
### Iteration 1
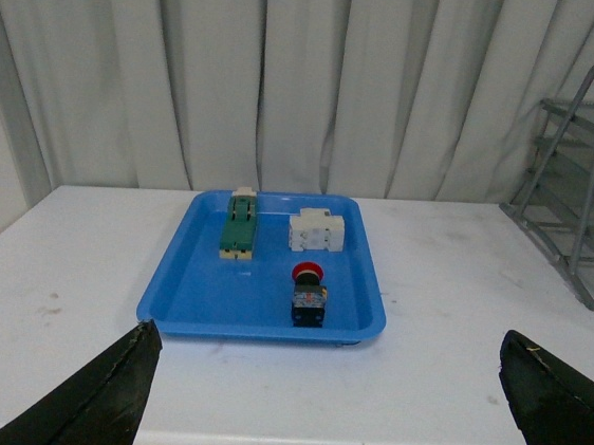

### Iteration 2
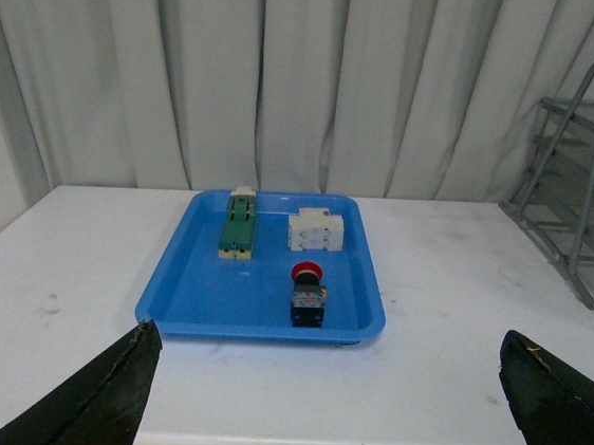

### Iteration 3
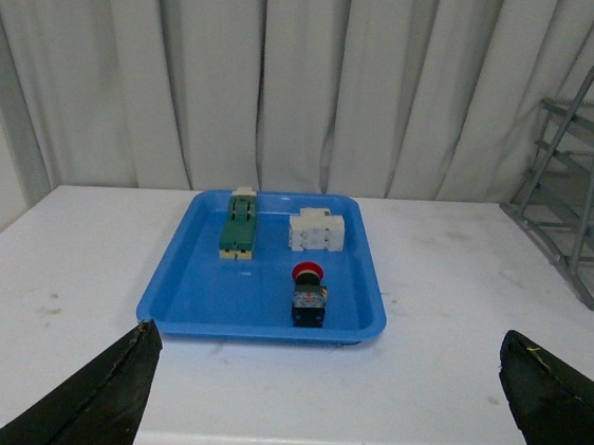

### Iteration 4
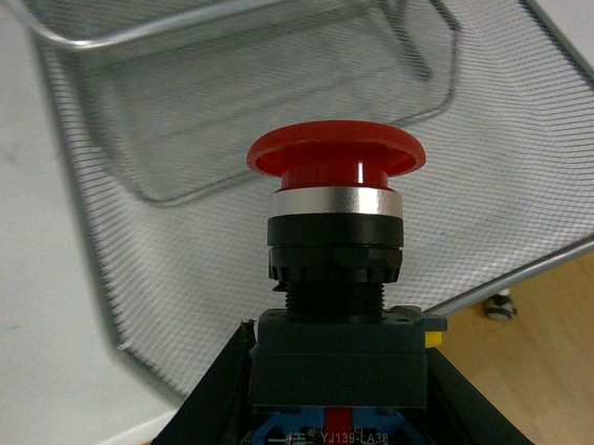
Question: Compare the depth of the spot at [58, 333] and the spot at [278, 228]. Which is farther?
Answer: The spot at [58, 333] sits farther back.

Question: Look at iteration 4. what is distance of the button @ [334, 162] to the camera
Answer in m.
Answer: Estimated at 0.084 meters.

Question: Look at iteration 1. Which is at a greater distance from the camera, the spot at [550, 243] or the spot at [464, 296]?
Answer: It would be the spot at [550, 243].

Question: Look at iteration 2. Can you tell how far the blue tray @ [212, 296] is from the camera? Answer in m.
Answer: It's roughly 0.506 meters from the lens.

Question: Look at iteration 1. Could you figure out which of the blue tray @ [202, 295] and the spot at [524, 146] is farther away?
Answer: The spot at [524, 146] is farther.

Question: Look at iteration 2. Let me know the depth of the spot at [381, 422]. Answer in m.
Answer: Approximately 0.368 meters.

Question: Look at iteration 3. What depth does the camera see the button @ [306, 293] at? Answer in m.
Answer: The button @ [306, 293] sits about 0.471 meters away.

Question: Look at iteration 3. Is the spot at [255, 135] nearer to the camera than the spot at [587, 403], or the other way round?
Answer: The nearer one is the spot at [587, 403].

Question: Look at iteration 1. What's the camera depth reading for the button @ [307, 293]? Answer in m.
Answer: The depth is 0.472 meters.

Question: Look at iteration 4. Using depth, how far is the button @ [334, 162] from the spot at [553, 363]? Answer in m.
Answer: Best guess: 1.142 meters.

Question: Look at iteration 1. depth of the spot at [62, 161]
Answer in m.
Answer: Roughly 0.718 meters.

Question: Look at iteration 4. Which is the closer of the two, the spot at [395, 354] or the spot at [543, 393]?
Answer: The spot at [395, 354], I think.

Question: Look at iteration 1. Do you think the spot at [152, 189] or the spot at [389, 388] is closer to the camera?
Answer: The nearer one is the spot at [389, 388].

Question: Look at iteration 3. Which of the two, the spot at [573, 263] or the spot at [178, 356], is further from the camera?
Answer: Probably the spot at [573, 263].

